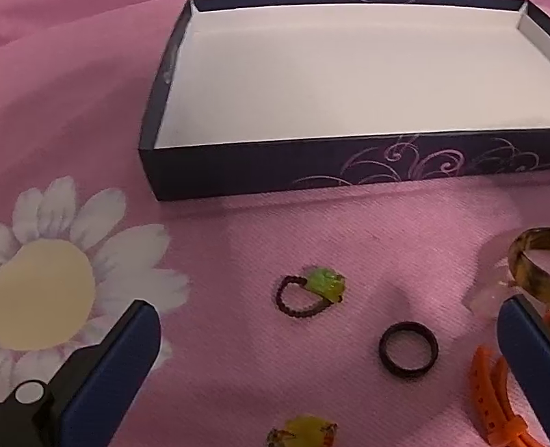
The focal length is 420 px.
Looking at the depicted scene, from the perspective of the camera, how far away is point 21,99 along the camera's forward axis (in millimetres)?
263

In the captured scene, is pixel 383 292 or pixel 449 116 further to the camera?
pixel 449 116

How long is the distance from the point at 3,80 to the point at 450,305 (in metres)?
0.359

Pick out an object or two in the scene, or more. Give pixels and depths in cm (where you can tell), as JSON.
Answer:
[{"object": "yellow ring", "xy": [300, 442]}, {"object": "green-beaded ring", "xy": [314, 290]}, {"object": "black ring", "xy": [408, 350]}, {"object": "dark blue box", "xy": [393, 161], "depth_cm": 18.4}]

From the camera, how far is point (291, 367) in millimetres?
145

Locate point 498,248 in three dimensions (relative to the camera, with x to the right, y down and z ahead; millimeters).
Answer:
(99, 13, 169)

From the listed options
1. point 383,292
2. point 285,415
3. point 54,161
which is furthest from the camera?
point 54,161

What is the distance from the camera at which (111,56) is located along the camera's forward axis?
285 mm

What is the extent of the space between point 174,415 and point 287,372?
44 mm

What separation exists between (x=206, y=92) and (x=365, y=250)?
5.62 inches

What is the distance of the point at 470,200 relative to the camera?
18.8 cm

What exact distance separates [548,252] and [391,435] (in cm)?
11.2

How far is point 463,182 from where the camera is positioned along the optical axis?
0.638ft

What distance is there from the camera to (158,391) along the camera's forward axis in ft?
0.459

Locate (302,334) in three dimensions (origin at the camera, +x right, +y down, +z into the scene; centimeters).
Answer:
(0.9, 4.1, 15.3)

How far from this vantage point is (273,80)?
254 mm

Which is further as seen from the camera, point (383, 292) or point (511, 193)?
point (511, 193)

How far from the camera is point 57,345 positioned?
0.493 feet
